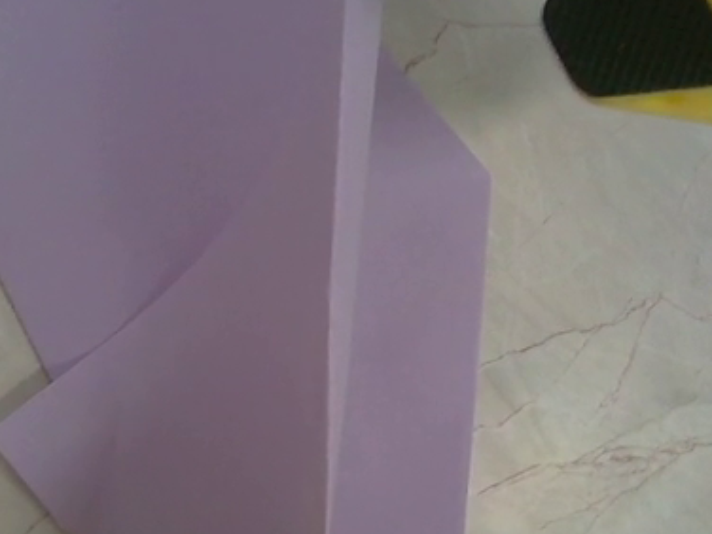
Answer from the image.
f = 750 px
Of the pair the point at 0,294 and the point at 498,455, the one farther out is the point at 498,455.
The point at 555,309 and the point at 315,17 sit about 8.3 cm from each other.
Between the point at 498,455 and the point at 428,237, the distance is 4.6 cm.
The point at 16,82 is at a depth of 12.2 cm.
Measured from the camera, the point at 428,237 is 15.8 cm away.
